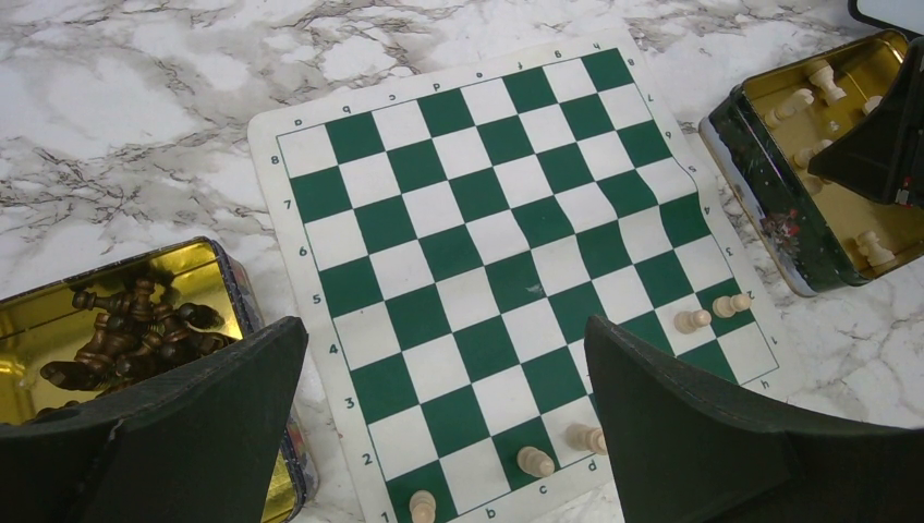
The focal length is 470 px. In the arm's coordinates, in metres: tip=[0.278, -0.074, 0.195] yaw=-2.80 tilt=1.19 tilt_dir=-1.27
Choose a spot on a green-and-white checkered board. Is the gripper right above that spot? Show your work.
Green-and-white checkered board: at (495, 209)
Spot straight below the gripper: (424, 376)
Offset right in the image ≈ 0.051 m
Offset up in the image ≈ 0.123 m
Image right, in the arm's axes = (cos(yaw), sin(yaw)) = (cos(-2.80), sin(-2.80)) = (-0.942, -0.335)
Image up, in the arm's axes = (-sin(yaw), cos(yaw)) = (0.335, -0.942)
Move = offset right × image right + offset up × image up = 0.051 × (-0.942, -0.335) + 0.123 × (0.335, -0.942) = (-0.007, -0.133) m
Target = tip + move = (0.278, -0.074) + (-0.007, -0.133) = (0.271, -0.207) m
Length of the move = √((-0.007)² + (-0.133)²) = 0.133 m
Lined up (within 0.02 m)? 0.133 ≥ 0.02, so no
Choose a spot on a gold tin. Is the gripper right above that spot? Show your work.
Gold tin: at (46, 329)
Spot straight below the gripper: (424, 376)
Offset right in the image ≈ -0.239 m
Offset up in the image ≈ 0.027 m
Image right, in the arm's axes = (cos(yaw), sin(yaw)) = (cos(-2.80), sin(-2.80)) = (-0.942, -0.335)
Image up, in the arm's axes = (-sin(yaw), cos(yaw)) = (0.335, -0.942)
Move = offset right × image right + offset up × image up = -0.239 × (-0.942, -0.335) + 0.027 × (0.335, -0.942) = (0.234, 0.055) m
Target = tip + move = (0.278, -0.074) + (0.234, 0.055) = (0.512, -0.019) m
Length of the move = √(0.234² + 0.055²) = 0.240 m
Lined up (within 0.02 m)? 0.240 ≥ 0.02, so no
